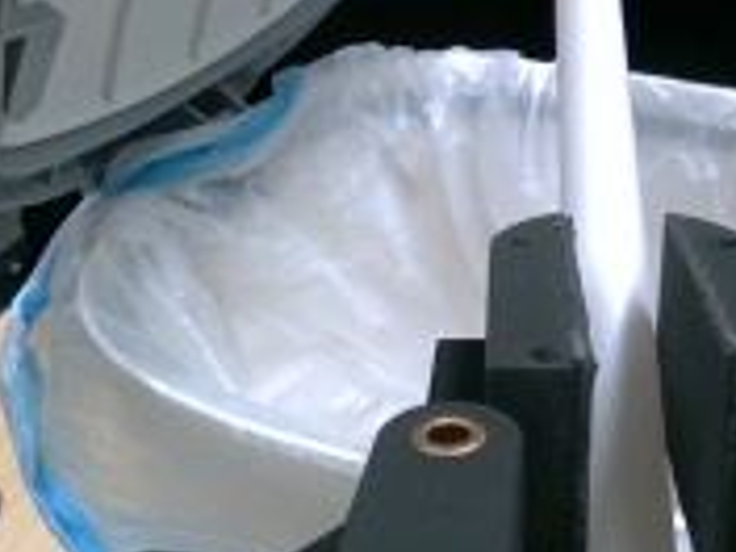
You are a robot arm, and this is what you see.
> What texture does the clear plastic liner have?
It is thin, shiny and wrinkled, with many creases and folds.
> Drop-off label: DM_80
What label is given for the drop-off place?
DM_80
> Let me know the depth of the bag near [273, 294]. No need to be exact. Write numbers in words.
Two hundred sixty-four millimetres
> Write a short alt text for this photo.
A black gripper holds a long white object over an open container lined with a clear plastic bag.
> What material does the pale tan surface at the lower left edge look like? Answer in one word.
Wood
